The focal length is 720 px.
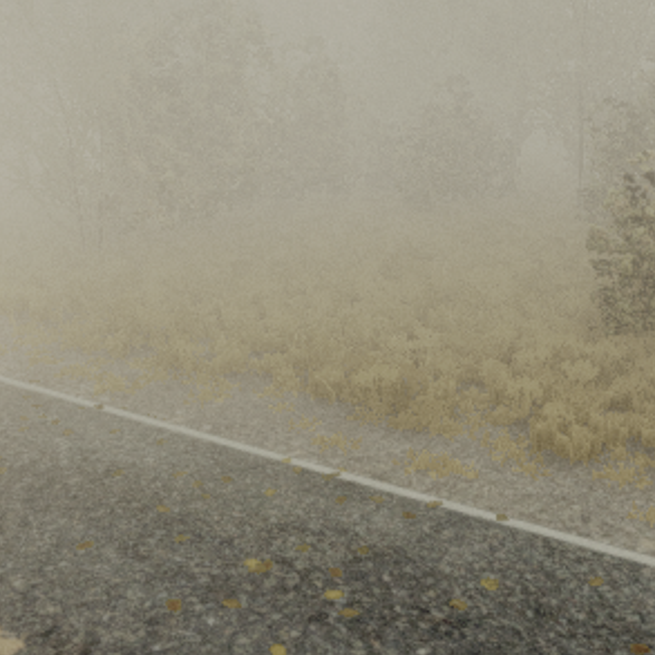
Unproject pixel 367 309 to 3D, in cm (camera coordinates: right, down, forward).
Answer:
(81, -37, 1421)

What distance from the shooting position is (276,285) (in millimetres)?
15979

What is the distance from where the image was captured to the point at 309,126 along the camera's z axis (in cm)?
2643

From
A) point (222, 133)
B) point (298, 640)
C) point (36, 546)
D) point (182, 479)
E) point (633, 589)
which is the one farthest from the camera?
point (222, 133)

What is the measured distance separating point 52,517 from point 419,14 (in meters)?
28.4

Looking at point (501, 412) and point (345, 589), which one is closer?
point (345, 589)

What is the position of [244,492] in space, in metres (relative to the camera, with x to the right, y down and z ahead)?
(-0.87, 1.74, 7.57)

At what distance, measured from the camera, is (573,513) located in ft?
24.3

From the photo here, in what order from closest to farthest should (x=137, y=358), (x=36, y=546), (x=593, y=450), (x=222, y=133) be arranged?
(x=36, y=546)
(x=593, y=450)
(x=137, y=358)
(x=222, y=133)

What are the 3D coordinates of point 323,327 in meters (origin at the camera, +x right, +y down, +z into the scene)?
(-0.07, -0.01, 13.22)

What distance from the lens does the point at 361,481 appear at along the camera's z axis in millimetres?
7832

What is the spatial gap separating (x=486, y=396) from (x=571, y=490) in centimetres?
234

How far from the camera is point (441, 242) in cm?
1983

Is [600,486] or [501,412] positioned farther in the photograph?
[501,412]

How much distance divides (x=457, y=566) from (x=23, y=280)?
47.0 feet

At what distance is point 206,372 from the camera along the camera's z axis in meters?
11.5

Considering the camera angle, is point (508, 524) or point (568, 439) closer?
point (508, 524)

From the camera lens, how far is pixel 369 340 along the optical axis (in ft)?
41.0

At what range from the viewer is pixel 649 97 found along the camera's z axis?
19.8 metres

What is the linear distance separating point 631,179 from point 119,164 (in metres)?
14.5

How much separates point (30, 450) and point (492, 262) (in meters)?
12.1

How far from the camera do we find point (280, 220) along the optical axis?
2434cm

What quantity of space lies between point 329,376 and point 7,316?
8.15m
